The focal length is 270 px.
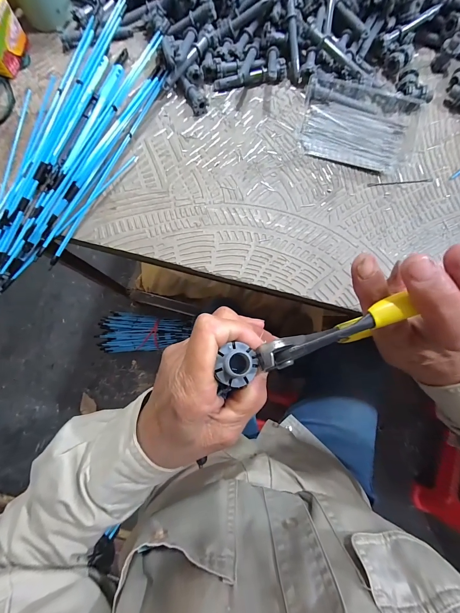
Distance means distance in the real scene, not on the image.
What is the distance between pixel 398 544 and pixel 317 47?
52.9 centimetres

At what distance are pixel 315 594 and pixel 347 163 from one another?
0.416 meters

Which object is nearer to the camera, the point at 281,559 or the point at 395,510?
the point at 281,559

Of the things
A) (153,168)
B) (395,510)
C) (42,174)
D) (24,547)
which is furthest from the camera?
(395,510)

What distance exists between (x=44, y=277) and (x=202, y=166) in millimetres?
984

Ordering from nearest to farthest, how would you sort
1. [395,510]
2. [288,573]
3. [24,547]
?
[288,573]
[24,547]
[395,510]

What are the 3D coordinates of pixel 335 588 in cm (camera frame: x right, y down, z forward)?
(6.3, 16.9, 16.5)

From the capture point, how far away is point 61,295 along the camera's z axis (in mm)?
1051

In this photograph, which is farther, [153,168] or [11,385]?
[11,385]

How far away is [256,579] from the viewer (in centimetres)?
18.1

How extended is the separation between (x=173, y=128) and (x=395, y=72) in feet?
1.006

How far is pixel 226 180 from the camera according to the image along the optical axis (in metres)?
0.347

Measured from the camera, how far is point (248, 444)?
396 mm

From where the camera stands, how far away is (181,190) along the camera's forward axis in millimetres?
342

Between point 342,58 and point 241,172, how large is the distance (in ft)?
0.627

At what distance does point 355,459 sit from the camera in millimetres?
452

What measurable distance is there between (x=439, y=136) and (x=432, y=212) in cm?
11.0

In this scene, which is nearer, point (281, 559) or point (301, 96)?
point (281, 559)

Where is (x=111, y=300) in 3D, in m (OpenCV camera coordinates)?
(-0.459, -0.023, 1.061)

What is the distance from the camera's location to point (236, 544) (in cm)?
20.4

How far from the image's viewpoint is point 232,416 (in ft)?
0.550

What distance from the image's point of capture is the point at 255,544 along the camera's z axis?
0.206 metres

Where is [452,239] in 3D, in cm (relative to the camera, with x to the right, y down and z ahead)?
(27.2, -8.2, 33.6)
